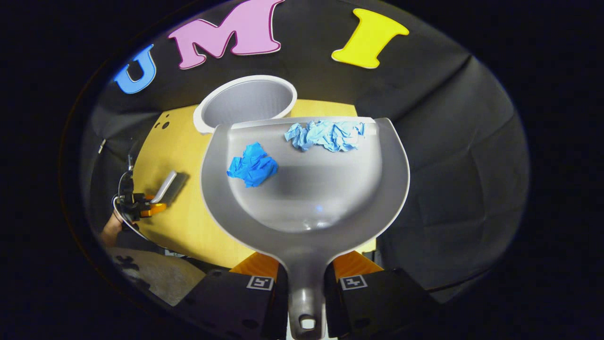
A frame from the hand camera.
| lens-to-spot at pixel (370,229) distance | 11.2 cm |
| lens-to-dustpan handle at (306,283) distance | 7.3 cm |
| lens-to-spot at pixel (177,162) distance | 45.3 cm |
